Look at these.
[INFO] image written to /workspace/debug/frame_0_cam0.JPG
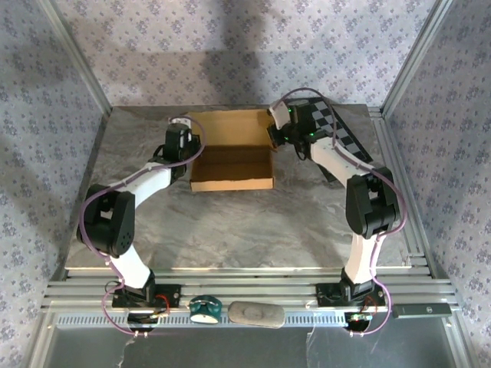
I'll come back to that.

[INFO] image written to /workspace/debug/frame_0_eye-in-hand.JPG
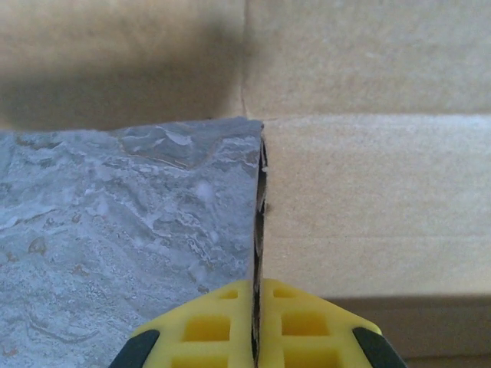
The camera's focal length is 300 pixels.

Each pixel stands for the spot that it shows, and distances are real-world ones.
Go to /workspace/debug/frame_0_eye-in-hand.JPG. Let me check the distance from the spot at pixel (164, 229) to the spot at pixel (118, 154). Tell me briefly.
Just about 3.8 inches.
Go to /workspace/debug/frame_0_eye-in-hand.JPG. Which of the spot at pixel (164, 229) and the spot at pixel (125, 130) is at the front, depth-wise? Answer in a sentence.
Pretty sure it's the spot at pixel (164, 229).
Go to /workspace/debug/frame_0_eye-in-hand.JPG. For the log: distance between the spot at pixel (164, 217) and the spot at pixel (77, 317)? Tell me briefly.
roughly 3.8 inches
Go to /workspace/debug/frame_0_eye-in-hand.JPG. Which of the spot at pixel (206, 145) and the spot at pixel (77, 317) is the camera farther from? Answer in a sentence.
My answer is the spot at pixel (206, 145).
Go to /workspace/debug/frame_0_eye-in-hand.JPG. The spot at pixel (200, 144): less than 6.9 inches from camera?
no
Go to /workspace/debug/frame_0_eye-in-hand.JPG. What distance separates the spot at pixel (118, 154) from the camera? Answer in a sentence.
The depth is 11.7 inches.
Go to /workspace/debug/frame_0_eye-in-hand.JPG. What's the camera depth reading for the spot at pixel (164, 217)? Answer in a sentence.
I'd estimate 10.4 inches.
